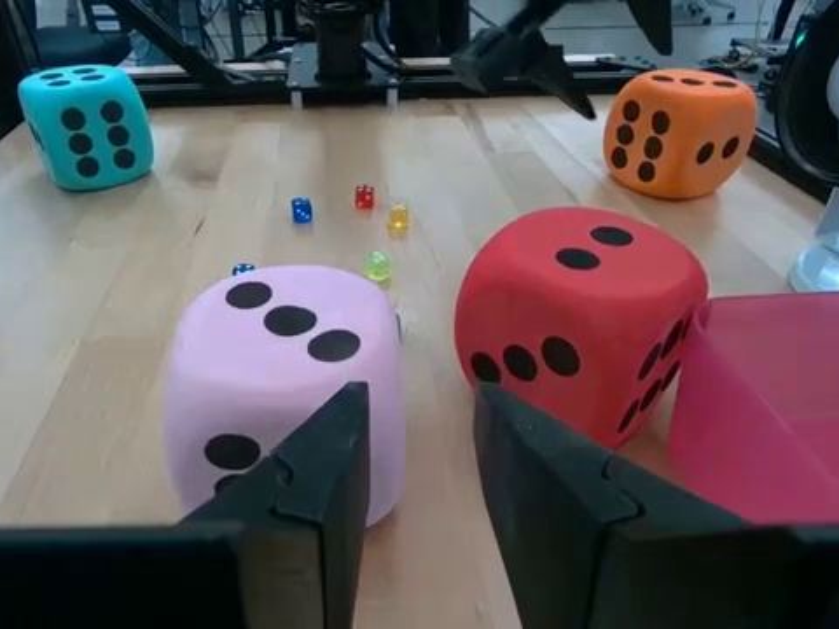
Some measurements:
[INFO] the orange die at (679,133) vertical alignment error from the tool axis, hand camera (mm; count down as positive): -32
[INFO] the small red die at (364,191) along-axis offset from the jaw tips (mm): 342
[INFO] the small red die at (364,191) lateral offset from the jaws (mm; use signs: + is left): 19
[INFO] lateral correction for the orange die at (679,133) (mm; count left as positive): -213
